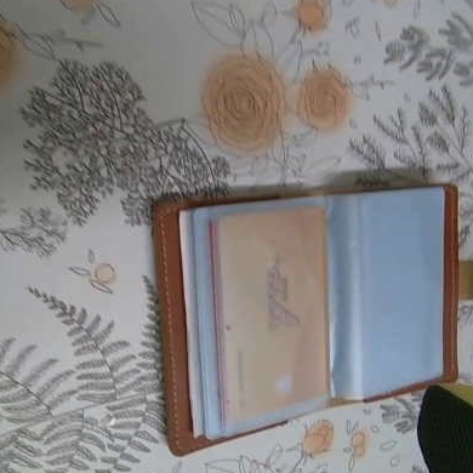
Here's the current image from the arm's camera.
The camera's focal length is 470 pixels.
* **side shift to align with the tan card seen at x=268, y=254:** 3.3 cm to the right.
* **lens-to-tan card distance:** 19.5 cm.
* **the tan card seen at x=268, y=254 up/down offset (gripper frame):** 2.0 cm down.
